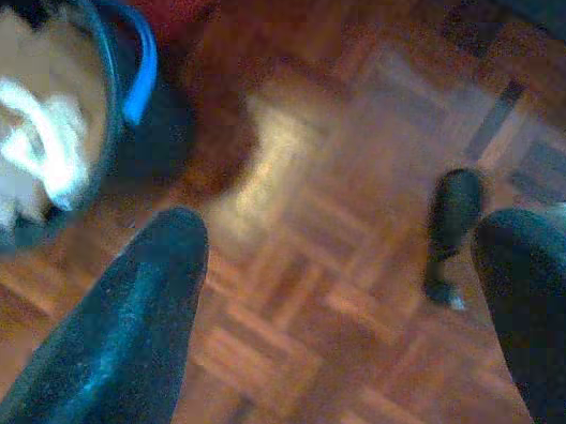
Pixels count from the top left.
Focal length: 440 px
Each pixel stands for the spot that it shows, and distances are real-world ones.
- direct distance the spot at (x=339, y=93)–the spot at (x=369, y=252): 0.228 m
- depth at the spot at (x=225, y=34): 0.616 m
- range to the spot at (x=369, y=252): 0.617 m
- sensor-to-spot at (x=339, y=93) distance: 0.602 m
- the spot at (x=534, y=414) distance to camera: 0.074 m
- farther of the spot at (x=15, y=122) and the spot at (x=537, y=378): The spot at (x=15, y=122)
